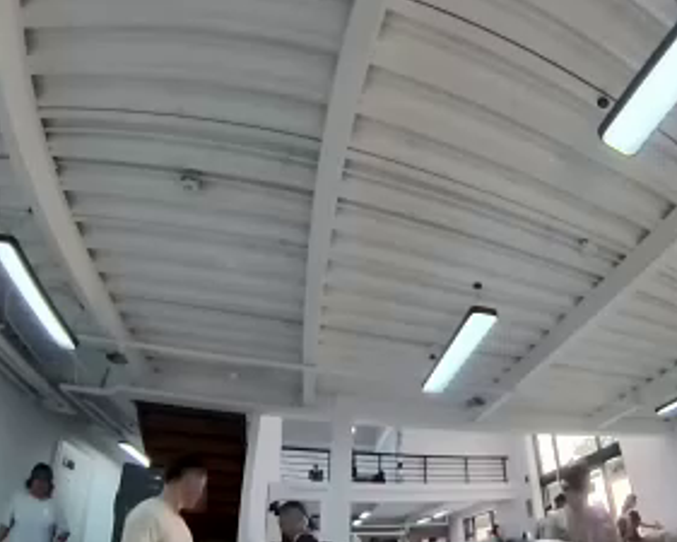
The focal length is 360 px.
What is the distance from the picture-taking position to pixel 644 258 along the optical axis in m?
1.711

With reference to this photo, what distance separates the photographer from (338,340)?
3.106m

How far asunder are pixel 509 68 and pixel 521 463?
4.868m

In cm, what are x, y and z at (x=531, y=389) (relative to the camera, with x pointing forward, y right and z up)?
(335.6, 199.2, -123.5)

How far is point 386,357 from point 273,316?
103.2 centimetres

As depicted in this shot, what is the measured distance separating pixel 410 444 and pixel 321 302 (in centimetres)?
317.5

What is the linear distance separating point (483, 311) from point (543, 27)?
1531 mm

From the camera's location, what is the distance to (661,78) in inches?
36.95

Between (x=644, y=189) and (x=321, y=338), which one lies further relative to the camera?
(x=321, y=338)

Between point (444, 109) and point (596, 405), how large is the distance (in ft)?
13.497

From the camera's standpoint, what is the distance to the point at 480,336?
2.238 metres

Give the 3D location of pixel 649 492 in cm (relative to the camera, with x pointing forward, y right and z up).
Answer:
(324.9, 429.5, -318.1)

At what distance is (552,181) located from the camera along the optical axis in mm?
1724

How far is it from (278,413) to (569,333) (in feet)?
9.715

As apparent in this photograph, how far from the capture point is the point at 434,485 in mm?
4432

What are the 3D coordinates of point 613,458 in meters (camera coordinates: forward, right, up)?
(3.759, 3.858, -2.717)

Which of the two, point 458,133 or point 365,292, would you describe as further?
point 365,292

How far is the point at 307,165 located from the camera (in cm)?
197.9

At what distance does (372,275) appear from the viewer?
2.484 meters

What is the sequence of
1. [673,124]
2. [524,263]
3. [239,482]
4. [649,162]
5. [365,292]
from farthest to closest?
[239,482] > [365,292] > [524,263] > [649,162] > [673,124]

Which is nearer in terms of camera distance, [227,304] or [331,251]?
[331,251]

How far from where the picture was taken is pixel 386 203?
2058mm

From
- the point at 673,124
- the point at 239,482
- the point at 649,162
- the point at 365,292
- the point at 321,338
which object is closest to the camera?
the point at 673,124
